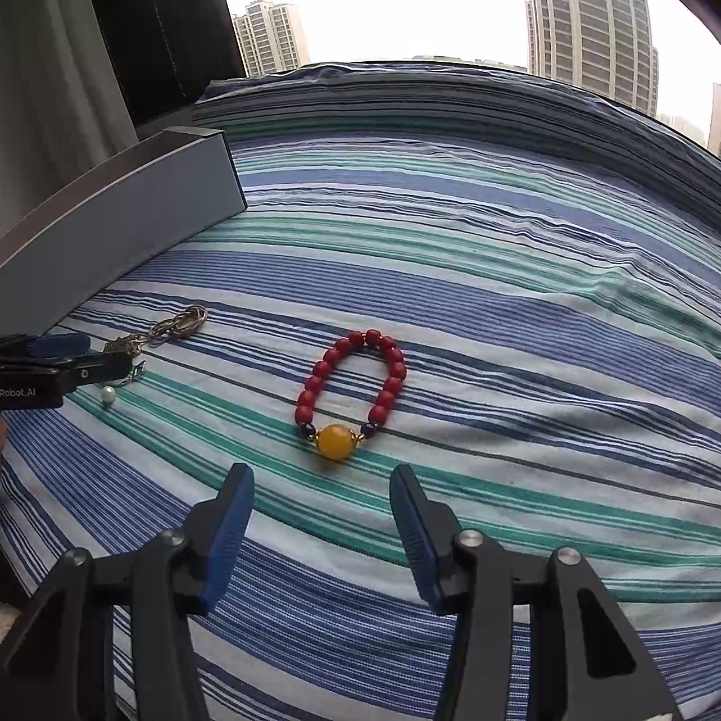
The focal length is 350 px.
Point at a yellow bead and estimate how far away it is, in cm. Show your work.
Location: (335, 441)
Edges: (319, 430), (352, 453)
Apparent span = √((352 − 319)² + (453 − 430)²) = 40 px
Actual span ≈ 1.8 cm
Distance from the camera = focal length × actual span / apparent span = 350 × 1.8 / 40 = 15.8 cm
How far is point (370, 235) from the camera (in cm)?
27.4
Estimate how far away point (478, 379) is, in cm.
17.5
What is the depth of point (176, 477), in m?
0.17
